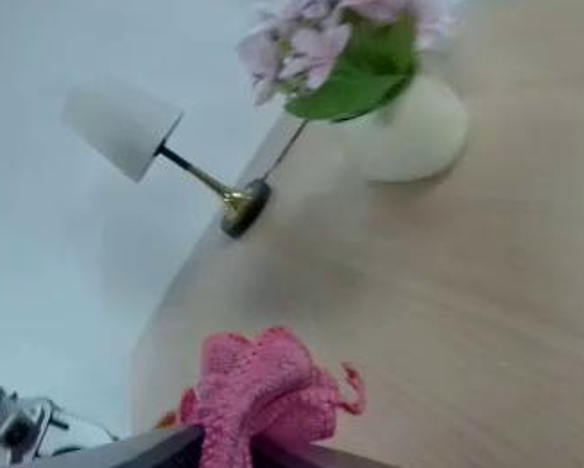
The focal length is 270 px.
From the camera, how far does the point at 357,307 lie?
0.229 m

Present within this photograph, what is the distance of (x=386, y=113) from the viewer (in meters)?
0.222

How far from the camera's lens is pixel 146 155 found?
1.269ft

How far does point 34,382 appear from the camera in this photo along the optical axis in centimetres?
49.9

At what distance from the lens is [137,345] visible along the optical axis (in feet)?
2.153

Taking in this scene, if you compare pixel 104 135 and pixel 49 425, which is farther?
pixel 104 135

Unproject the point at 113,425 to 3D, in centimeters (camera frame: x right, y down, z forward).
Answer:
(-57.8, 62.6, 61.7)

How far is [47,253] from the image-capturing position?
1.767 feet

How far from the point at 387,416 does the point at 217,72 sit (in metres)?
0.872

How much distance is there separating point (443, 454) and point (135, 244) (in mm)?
751

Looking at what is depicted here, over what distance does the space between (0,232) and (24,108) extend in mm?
345

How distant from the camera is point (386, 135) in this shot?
0.233 m

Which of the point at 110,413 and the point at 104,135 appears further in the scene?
the point at 110,413

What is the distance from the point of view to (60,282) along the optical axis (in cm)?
55.6

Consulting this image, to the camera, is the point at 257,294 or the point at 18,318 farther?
the point at 18,318

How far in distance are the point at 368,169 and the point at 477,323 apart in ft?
0.598

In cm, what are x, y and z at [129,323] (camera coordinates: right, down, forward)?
(-46.2, 24.6, 65.0)
